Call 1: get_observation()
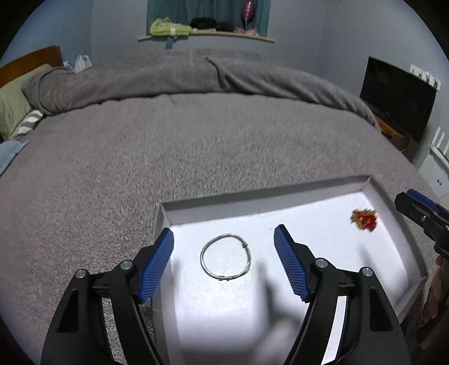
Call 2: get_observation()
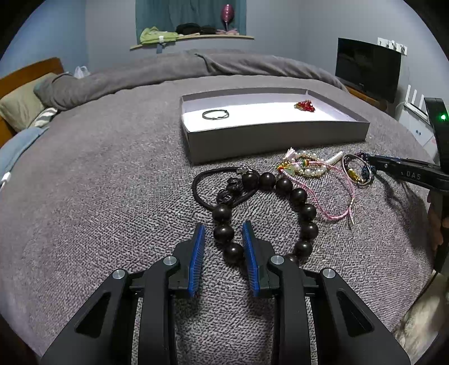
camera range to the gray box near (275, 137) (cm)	17.4
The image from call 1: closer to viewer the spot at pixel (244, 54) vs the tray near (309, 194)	tray near (309, 194)
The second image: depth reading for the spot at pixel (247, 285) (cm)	10.1
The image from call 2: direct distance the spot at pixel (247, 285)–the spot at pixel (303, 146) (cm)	16.7
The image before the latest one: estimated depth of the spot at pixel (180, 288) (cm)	12.7
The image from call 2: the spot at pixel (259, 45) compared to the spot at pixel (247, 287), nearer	spot at pixel (247, 287)
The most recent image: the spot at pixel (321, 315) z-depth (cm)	4.8
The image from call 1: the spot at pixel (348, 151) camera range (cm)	31.2
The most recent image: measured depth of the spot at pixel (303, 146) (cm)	19.3
